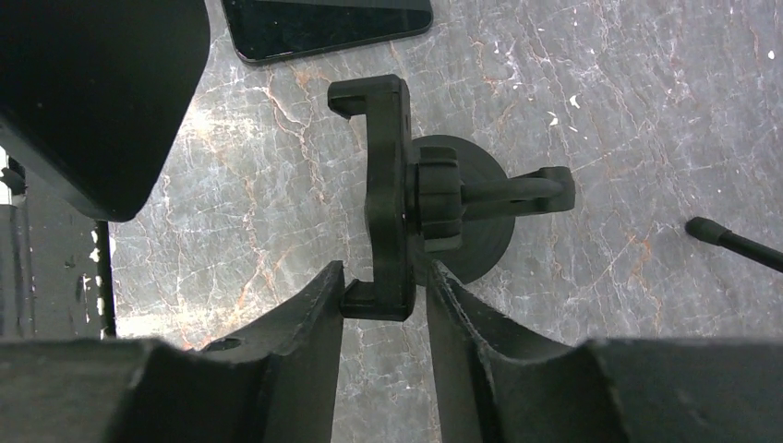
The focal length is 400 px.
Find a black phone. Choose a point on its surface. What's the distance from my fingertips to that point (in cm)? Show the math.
Where the fingertips would meet: pixel (385, 267), depth: about 15.0 cm
Black phone: pixel (281, 29), depth: about 27.7 cm
Ahead = object depth - fingertip depth = 27.7 - 15.0 = 12.7 cm
Right of the fingertips: about -7.4 cm
Down from the fingertips: about -15.2 cm
Straight-line distance = sqrt(ahead^2 + right^2 + down^2) = sqrt(12.7^2 + (-7.4)^2 + (-15.2)^2) = 21.1 cm
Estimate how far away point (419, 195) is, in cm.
12.8
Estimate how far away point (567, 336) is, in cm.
31.6
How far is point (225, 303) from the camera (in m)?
0.274
